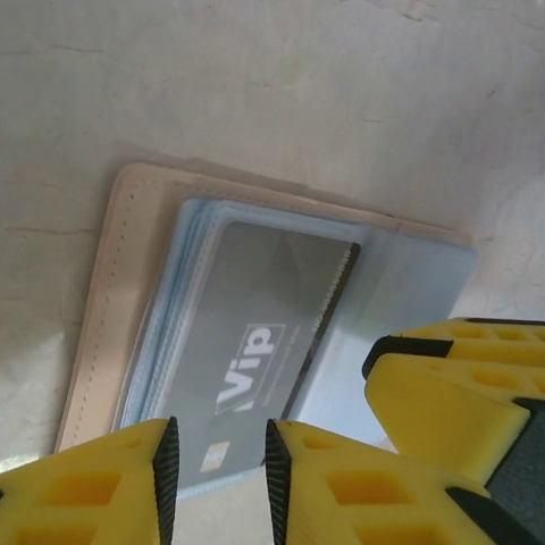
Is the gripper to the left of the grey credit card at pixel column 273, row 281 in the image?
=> yes
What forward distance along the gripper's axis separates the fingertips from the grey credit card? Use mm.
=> 39 mm
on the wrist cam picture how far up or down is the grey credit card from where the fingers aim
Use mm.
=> 18 mm up
